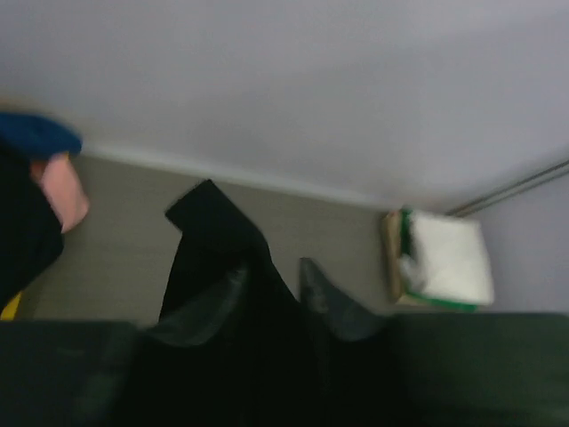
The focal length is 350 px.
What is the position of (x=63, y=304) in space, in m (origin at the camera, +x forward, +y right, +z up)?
(0.490, -0.315, -0.126)

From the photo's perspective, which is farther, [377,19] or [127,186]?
[127,186]

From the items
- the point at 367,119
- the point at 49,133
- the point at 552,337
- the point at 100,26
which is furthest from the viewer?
the point at 367,119

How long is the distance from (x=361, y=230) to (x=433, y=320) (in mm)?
829

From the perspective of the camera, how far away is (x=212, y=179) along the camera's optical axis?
0.692 m

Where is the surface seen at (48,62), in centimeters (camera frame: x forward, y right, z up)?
(43.8, -30.1, 19.4)

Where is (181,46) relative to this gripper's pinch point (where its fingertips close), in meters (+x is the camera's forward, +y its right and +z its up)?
(0.283, -0.126, 0.229)

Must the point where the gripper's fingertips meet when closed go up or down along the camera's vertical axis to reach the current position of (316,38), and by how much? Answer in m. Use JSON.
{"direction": "up", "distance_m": 0.242}

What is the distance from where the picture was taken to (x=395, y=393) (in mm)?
35

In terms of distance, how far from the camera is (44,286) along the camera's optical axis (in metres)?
0.486

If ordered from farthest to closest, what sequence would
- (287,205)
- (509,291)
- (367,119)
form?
(509,291) → (287,205) → (367,119)

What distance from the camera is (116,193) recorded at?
1.926 feet

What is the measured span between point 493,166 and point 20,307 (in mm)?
928

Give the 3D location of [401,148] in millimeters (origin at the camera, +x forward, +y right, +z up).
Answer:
(687, 229, 133)

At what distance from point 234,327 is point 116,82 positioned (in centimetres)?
50.1

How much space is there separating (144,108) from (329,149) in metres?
0.331

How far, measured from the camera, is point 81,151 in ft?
1.915

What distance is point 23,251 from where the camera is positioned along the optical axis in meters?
0.420

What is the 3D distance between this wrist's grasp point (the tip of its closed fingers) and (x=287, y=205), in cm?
61.5

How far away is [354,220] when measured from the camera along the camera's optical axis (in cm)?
84.6

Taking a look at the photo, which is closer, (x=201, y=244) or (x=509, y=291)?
(x=201, y=244)

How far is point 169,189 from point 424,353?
2.130ft

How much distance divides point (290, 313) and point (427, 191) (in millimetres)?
836

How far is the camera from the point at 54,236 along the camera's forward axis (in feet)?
1.457

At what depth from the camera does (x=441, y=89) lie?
54.4 cm

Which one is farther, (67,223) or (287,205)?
(287,205)

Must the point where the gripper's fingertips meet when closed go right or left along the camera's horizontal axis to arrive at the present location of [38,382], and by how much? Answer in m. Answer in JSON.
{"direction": "left", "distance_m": 0.018}
